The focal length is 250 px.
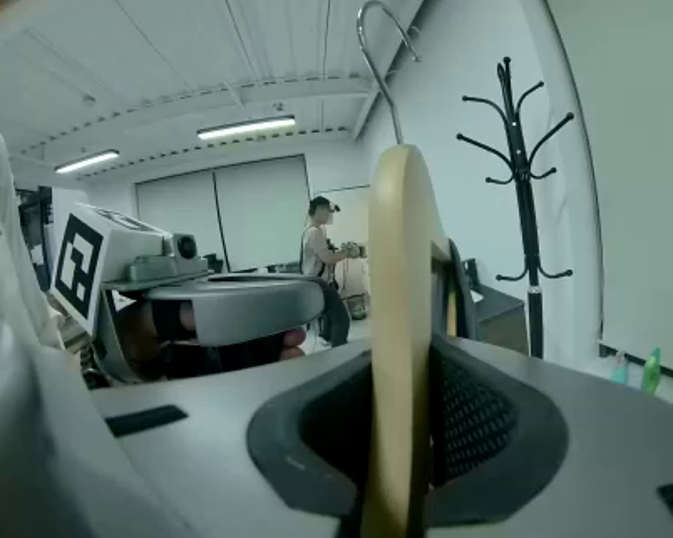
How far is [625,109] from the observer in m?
0.394

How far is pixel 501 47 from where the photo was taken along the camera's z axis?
2.362ft

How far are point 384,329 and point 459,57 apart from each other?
1.743 meters

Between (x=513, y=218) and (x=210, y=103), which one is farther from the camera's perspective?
(x=210, y=103)

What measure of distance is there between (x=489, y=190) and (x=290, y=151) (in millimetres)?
3937

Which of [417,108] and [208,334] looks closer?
[208,334]

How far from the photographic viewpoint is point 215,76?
2231 mm

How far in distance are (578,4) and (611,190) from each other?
0.837 meters

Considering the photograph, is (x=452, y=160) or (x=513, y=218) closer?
(x=513, y=218)

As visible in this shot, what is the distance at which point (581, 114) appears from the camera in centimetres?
58.8

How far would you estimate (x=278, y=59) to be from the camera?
6.815 ft

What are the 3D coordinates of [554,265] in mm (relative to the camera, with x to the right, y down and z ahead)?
(906, 31, 823)

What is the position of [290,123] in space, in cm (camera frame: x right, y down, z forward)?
(-67.1, -179.6, 294.5)

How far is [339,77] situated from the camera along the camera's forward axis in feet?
8.337

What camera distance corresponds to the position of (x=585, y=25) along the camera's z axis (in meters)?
0.375

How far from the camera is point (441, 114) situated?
1.475 m

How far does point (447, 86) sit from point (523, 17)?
77.9 centimetres
